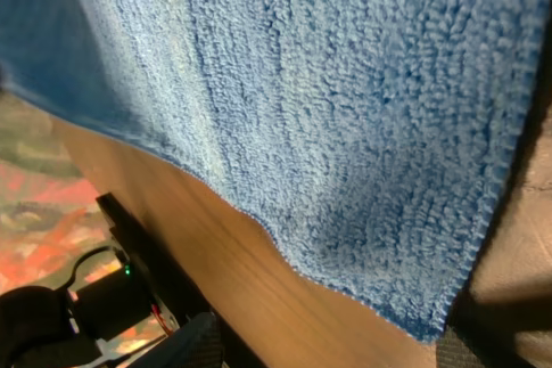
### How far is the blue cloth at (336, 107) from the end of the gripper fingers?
Around 58 mm, I'd say.

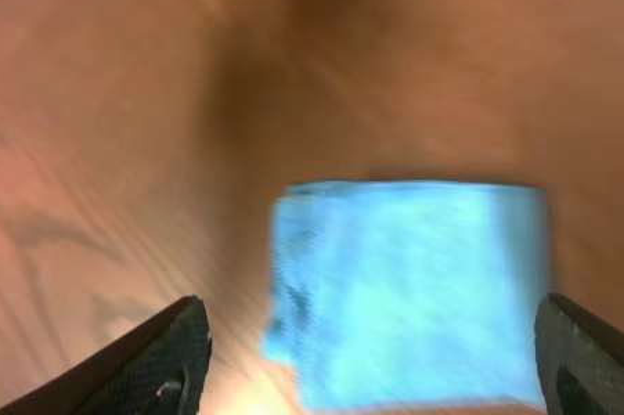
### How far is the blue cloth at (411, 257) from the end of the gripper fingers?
Around 164 mm, I'd say.

